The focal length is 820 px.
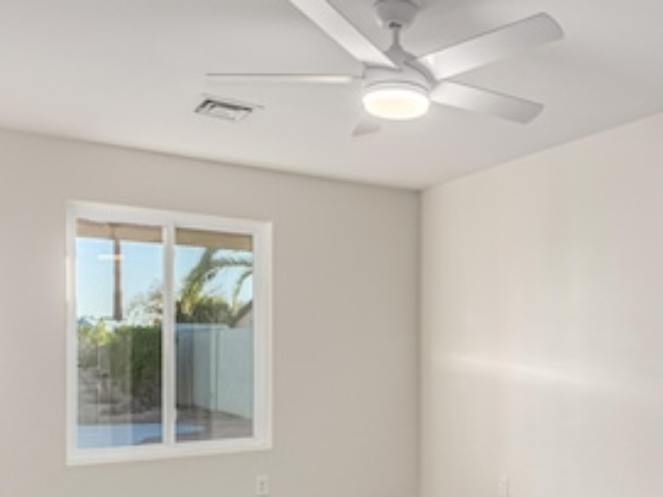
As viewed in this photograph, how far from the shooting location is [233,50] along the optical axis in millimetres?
3434

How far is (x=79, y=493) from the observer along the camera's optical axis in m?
4.75

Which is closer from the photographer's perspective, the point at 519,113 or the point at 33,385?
the point at 519,113

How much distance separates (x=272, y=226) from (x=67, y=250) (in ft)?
4.06

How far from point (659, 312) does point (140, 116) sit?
2.77 meters

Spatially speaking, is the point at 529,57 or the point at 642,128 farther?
the point at 642,128

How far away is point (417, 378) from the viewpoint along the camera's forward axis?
5820 mm

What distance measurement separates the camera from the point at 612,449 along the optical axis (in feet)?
13.4

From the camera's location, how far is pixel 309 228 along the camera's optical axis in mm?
5567

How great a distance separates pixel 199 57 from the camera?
11.6 ft

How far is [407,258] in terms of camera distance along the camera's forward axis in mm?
5888

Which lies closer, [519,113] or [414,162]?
[519,113]

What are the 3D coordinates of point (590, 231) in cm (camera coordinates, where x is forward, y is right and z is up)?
(437, 142, 10)

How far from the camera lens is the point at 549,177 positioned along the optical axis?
472cm

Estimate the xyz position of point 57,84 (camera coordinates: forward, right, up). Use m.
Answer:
(3.96, -1.17, 0.70)

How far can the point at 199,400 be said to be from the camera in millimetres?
5266

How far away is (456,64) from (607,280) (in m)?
1.98

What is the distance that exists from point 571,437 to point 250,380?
214 centimetres

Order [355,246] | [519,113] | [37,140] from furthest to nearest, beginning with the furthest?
1. [355,246]
2. [37,140]
3. [519,113]

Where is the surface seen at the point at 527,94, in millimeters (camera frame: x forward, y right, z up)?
(3792, 913, 708)

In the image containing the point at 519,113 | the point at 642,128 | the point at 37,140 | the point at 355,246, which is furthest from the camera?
the point at 355,246

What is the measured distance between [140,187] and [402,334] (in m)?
1.98

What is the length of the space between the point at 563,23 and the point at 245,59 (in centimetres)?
129
